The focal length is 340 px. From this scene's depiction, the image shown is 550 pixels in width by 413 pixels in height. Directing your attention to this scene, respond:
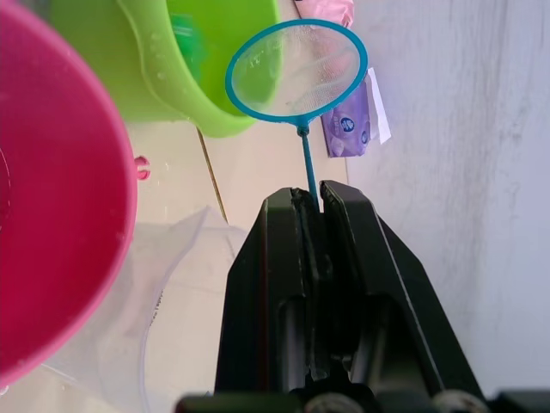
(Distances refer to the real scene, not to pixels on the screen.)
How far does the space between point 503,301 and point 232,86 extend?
821mm

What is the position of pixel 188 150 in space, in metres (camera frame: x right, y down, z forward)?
(-0.071, -0.044, 0.273)

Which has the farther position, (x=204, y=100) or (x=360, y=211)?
(x=204, y=100)

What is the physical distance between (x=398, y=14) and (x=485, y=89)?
0.648 feet

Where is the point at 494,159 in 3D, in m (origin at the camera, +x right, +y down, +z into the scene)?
(0.404, -0.083, 0.613)

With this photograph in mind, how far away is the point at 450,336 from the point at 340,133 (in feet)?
1.85

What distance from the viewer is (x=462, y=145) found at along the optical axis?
0.62m

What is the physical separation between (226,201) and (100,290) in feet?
0.69

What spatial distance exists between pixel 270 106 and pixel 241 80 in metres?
0.02

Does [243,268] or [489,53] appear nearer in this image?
[243,268]

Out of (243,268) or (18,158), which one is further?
(18,158)

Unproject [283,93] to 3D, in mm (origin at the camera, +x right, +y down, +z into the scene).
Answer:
(4, -58, 176)

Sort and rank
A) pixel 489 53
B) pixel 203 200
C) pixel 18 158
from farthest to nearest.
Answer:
pixel 489 53 > pixel 203 200 > pixel 18 158

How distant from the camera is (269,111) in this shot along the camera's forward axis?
172mm

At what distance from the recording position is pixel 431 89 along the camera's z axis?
0.60 meters

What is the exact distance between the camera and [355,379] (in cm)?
6.4

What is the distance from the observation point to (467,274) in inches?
29.35

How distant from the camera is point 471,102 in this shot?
1.915 feet

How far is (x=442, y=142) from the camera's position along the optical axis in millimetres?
636

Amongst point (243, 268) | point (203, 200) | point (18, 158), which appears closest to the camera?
point (243, 268)

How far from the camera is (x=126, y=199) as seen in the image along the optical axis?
0.417 feet

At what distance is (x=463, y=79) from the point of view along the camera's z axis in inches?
22.52

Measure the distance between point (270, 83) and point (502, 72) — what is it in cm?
54.5
